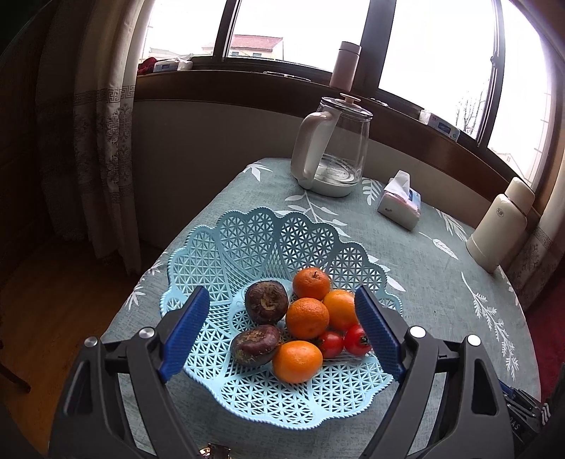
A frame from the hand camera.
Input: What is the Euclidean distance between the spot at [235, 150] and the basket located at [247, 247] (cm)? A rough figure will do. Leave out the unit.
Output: 53
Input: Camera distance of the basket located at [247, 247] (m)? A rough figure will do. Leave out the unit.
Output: 0.24
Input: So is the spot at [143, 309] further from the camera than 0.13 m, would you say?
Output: Yes.
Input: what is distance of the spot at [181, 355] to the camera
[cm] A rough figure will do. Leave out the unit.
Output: 7
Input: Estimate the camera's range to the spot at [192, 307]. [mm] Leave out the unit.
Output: 94
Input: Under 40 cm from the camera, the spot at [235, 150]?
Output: No.
